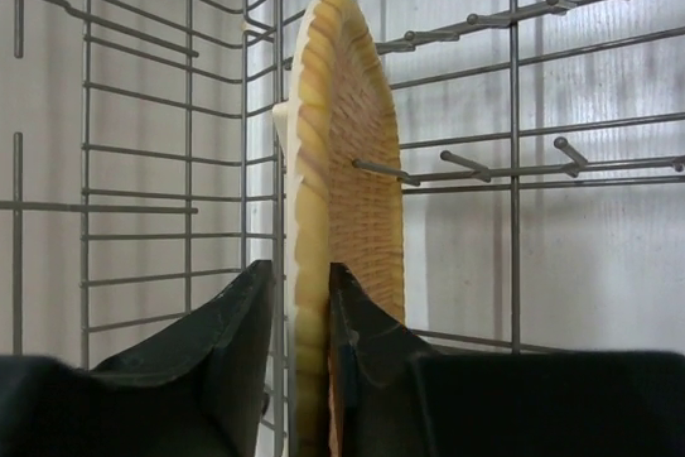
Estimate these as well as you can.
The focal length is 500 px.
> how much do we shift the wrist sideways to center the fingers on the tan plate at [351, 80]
1.6 cm to the right, approximately.
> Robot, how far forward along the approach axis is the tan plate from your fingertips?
The tan plate: 7.8 cm.
